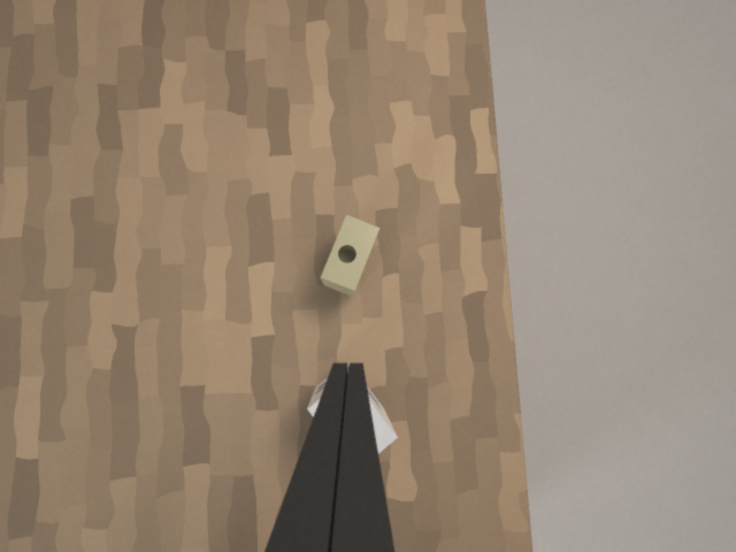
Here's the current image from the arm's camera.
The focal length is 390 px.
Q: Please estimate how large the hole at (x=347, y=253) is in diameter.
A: 16 millimetres
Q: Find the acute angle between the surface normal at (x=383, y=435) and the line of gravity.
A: 0°
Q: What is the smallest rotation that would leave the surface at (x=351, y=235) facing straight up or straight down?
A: 0°
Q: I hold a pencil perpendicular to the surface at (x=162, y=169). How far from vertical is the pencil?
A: 0°
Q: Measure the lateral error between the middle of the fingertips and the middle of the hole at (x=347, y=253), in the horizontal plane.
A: 79 millimetres
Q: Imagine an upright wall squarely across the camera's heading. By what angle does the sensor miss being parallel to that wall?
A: 83°
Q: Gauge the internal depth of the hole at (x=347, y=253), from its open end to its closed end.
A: 24 millimetres
